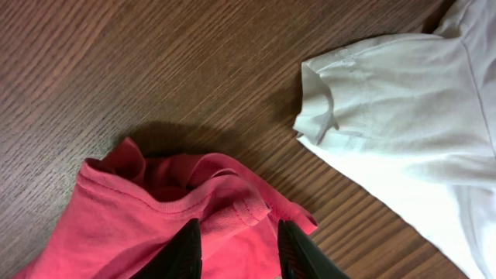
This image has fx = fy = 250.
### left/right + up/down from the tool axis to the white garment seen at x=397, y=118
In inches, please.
Shift it 3.4 inches to the right and 0.9 inches up.

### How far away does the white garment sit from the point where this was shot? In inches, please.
Looks like 5.6 inches.

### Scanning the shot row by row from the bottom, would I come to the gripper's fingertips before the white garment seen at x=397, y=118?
Yes.

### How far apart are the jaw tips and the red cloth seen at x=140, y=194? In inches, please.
It measures 2.5 inches.

